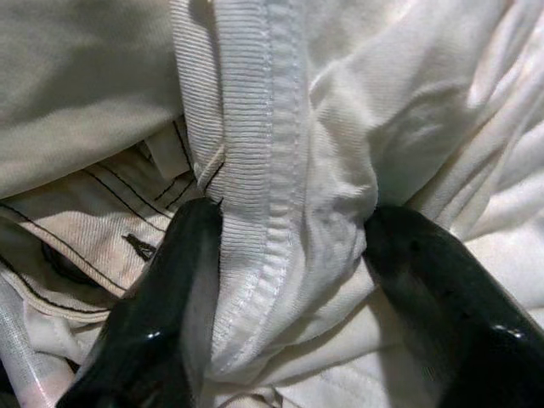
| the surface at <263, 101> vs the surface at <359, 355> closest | The surface at <263, 101> |
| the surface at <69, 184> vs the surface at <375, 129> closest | The surface at <375, 129> |
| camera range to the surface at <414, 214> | 86 mm |
